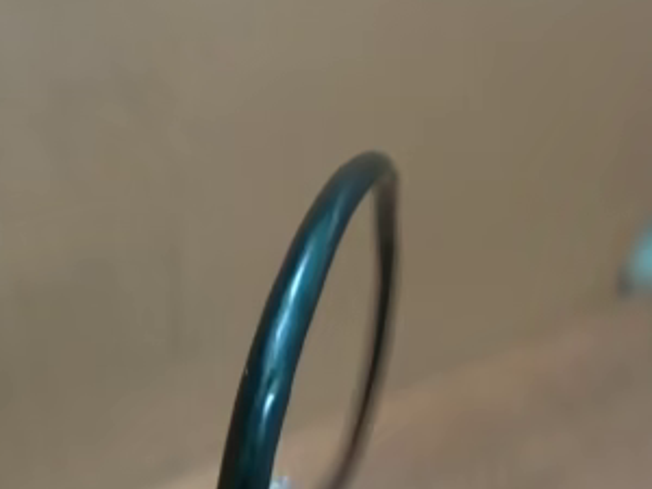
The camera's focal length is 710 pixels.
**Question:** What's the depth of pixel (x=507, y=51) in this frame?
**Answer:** 0.631 m

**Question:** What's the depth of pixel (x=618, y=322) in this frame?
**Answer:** 1.056 m

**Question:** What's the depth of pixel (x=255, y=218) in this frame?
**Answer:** 0.574 m

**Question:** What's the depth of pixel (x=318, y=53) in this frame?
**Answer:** 0.518 m

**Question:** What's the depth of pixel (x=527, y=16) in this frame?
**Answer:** 0.621 m

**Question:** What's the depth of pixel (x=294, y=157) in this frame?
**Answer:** 0.561 m

